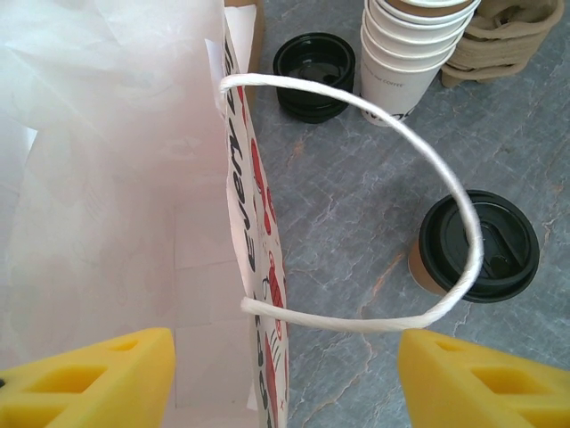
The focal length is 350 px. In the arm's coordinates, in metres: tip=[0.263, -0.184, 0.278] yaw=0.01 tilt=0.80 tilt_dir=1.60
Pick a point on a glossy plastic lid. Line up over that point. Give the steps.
Glossy plastic lid: at (511, 256)
Spot straight below the gripper: (295, 342)
Gap right in the picture ~ 0.164 m
Gap up in the picture ~ 0.058 m
Picture right, in the arm's axes = (cos(yaw), sin(yaw)) = (cos(0.01), sin(0.01)) = (1.000, 0.010)
Picture up, in the arm's axes = (-sin(yaw), cos(yaw)) = (-0.010, 1.000)
Move = gap right * picture right + gap up * picture up = 0.164 * (1.000, 0.010) + 0.058 * (-0.010, 1.000) = (0.163, 0.060) m
Target = tip + move = (0.263, -0.184) + (0.163, 0.060) = (0.426, -0.124) m
Distance to move = sqrt(0.163**2 + 0.060**2) = 0.174 m
Already lined up (within 0.02 m)? 0.174 >= 0.02, so no
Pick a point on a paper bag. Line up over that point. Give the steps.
Paper bag: at (121, 249)
Spot straight below the gripper: (295, 342)
Gap right in the picture ~ -0.131 m
Gap up in the picture ~ 0.069 m
Picture right, in the arm's axes = (cos(yaw), sin(yaw)) = (cos(0.01), sin(0.01)) = (1.000, 0.010)
Picture up, in the arm's axes = (-sin(yaw), cos(yaw)) = (-0.010, 1.000)
Move = gap right * picture right + gap up * picture up = -0.131 * (1.000, 0.010) + 0.069 * (-0.010, 1.000) = (-0.132, 0.068) m
Target = tip + move = (0.263, -0.184) + (-0.132, 0.068) = (0.131, -0.116) m
Distance to move = sqrt((-0.132)**2 + 0.068**2) = 0.148 m
Already lined up (within 0.02 m)? 0.148 >= 0.02, so no
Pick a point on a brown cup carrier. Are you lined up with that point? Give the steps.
Brown cup carrier: at (508, 30)
Spot straight below the gripper: (295, 342)
Gap right in the picture ~ 0.207 m
Gap up in the picture ~ 0.271 m
Picture right, in the arm's axes = (cos(yaw), sin(yaw)) = (cos(0.01), sin(0.01)) = (1.000, 0.010)
Picture up, in the arm's axes = (-sin(yaw), cos(yaw)) = (-0.010, 1.000)
Move = gap right * picture right + gap up * picture up = 0.207 * (1.000, 0.010) + 0.271 * (-0.010, 1.000) = (0.204, 0.273) m
Target = tip + move = (0.263, -0.184) + (0.204, 0.273) = (0.467, 0.089) m
Distance to move = sqrt(0.204**2 + 0.273**2) = 0.341 m
Lined up (within 0.02 m)? 0.341 >= 0.02, so no
